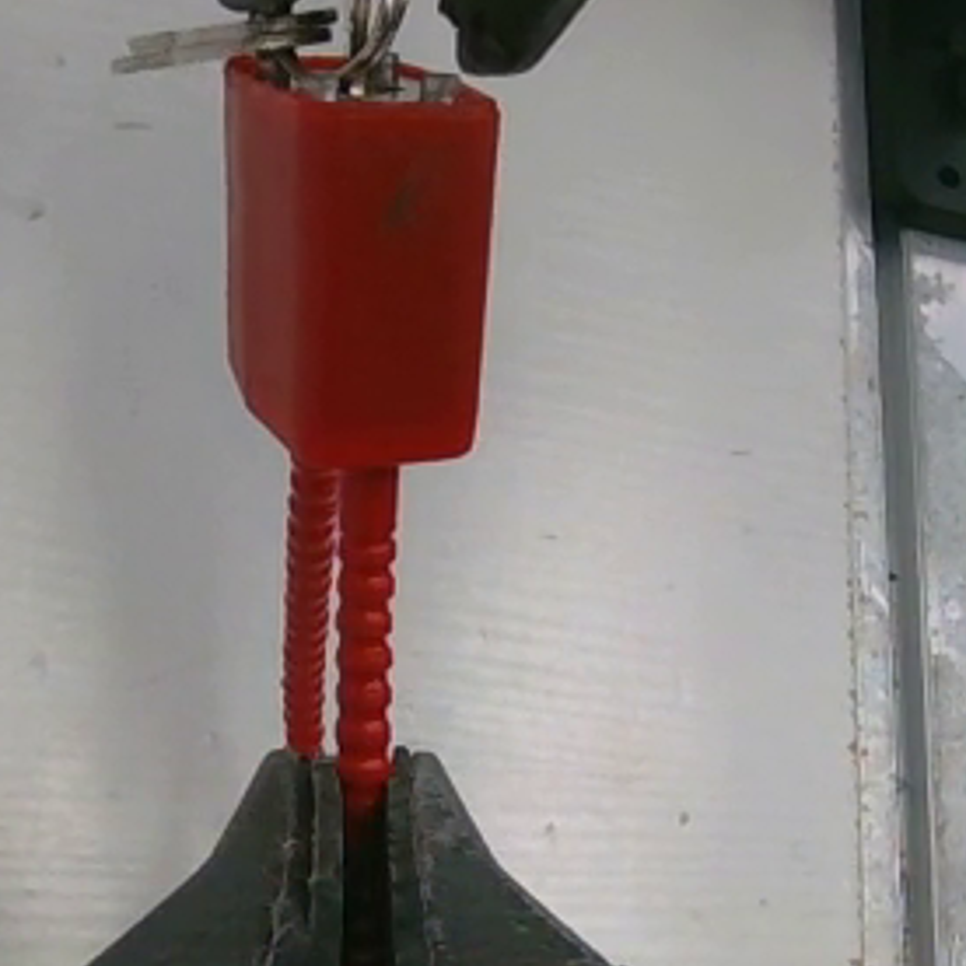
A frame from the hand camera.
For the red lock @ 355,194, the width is 2.3 cm.
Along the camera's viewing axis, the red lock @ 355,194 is 10.9 cm out.
